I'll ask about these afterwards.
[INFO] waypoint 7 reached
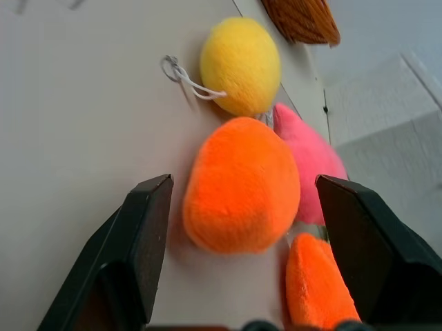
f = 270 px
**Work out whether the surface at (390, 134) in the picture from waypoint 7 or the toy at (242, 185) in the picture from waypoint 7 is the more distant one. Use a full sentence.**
Between the toy at (242, 185) in the picture from waypoint 7 and the surface at (390, 134) in the picture from waypoint 7, the one that lies farther from the camera is the surface at (390, 134) in the picture from waypoint 7.

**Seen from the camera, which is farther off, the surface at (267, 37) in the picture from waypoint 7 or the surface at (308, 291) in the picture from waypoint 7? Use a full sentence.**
Looking at the surface at (267, 37) in the picture from waypoint 7 and the surface at (308, 291) in the picture from waypoint 7, the one further back is the surface at (267, 37) in the picture from waypoint 7.

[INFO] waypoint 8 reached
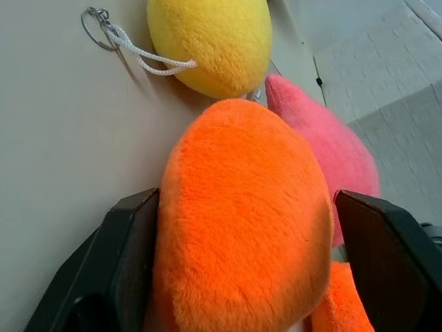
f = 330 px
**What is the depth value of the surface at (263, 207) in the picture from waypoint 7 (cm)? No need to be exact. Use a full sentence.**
From the lens, the surface at (263, 207) in the picture from waypoint 7 is about 12 cm away.

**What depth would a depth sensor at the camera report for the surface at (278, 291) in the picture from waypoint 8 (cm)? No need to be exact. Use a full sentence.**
Looking through the camera, the surface at (278, 291) in the picture from waypoint 8 is about 8 cm away.

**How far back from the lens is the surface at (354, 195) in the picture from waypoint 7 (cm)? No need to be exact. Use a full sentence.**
From the lens, the surface at (354, 195) in the picture from waypoint 7 is about 8 cm away.

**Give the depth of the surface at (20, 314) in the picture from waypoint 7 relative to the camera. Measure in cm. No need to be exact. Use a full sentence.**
The camera depth at the surface at (20, 314) in the picture from waypoint 7 is 8 cm.

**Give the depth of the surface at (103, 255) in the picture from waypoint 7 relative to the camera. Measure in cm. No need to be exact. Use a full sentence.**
From where the picture was taken, the surface at (103, 255) in the picture from waypoint 7 is about 6 cm away.

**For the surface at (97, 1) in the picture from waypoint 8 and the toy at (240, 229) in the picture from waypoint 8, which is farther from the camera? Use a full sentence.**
Seen from the camera, of the surface at (97, 1) in the picture from waypoint 8 and the toy at (240, 229) in the picture from waypoint 8 the further one is the surface at (97, 1) in the picture from waypoint 8.

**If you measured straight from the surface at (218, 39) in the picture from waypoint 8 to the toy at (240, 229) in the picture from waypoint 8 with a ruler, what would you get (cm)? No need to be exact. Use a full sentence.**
The distance from the surface at (218, 39) in the picture from waypoint 8 to the toy at (240, 229) in the picture from waypoint 8 is 8 cm.

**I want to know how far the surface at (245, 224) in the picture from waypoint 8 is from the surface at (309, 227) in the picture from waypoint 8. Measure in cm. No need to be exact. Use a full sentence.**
Between the surface at (245, 224) in the picture from waypoint 8 and the surface at (309, 227) in the picture from waypoint 8, the distance is 2 cm.

